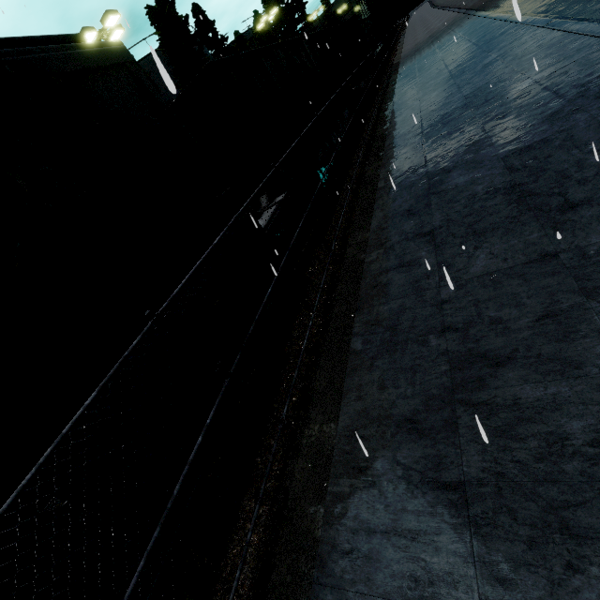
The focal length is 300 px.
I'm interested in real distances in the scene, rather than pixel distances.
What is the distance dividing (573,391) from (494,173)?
13.7 ft

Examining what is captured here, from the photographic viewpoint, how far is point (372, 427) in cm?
313

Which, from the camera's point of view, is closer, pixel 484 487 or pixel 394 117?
pixel 484 487

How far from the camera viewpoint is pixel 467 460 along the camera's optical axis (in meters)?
2.44

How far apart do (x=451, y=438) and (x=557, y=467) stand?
71 cm

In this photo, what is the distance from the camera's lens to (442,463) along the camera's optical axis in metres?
2.53

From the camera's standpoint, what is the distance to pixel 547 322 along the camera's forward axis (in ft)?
9.35

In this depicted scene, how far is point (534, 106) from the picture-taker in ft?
19.7

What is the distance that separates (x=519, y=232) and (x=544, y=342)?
1.78 meters

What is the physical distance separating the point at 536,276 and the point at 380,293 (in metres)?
1.92

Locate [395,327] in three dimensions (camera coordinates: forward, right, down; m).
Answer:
(3.95, 1.25, 0.36)

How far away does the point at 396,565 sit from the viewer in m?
2.23

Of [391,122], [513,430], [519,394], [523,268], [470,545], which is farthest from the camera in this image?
[391,122]

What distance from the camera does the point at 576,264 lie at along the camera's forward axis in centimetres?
309

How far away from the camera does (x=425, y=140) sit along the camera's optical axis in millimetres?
8305

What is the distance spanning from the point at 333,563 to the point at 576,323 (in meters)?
2.96

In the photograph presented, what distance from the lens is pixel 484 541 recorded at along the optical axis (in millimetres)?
2055

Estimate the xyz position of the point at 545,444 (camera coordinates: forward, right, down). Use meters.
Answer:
(2.23, 1.82, 1.08)

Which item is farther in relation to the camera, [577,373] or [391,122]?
[391,122]

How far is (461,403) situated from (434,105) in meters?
11.0

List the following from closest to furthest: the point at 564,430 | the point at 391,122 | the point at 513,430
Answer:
the point at 564,430
the point at 513,430
the point at 391,122

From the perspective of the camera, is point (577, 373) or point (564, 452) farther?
point (577, 373)

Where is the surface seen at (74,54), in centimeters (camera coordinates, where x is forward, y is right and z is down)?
(371, -279, -303)
